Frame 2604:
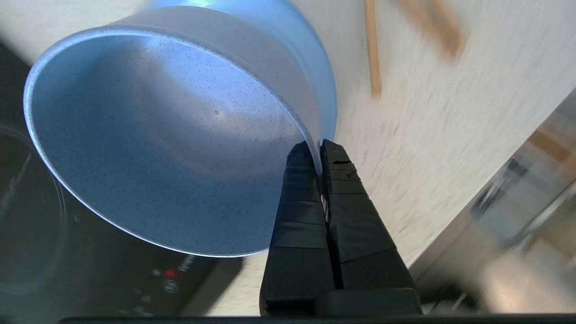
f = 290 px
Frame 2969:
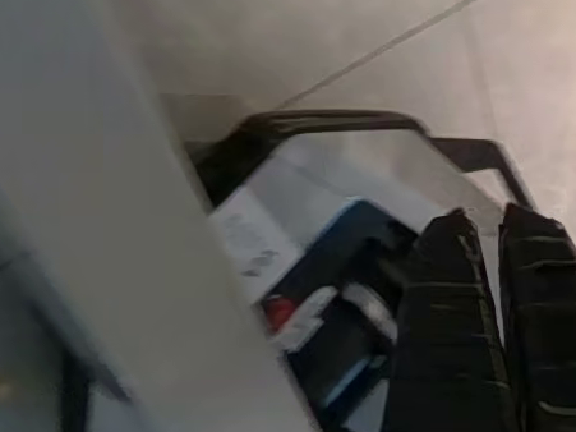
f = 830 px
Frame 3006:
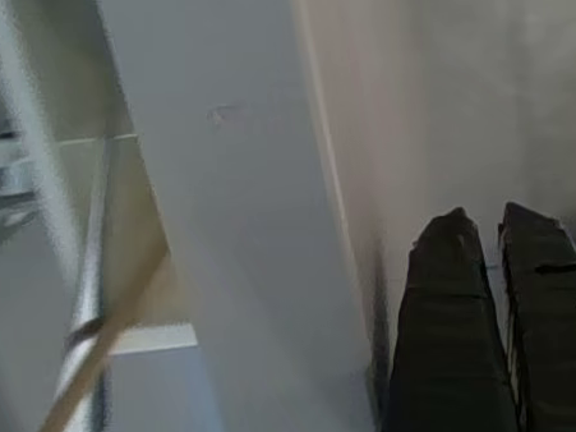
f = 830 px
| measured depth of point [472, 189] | 0.90 m |
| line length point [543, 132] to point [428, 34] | 0.16 m |
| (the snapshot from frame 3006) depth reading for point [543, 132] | 0.87 m |
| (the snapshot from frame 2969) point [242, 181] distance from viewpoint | 0.74 m |
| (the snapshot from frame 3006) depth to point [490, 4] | 0.82 m |
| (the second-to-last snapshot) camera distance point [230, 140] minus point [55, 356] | -0.20 m |
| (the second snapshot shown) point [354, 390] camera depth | 0.86 m |
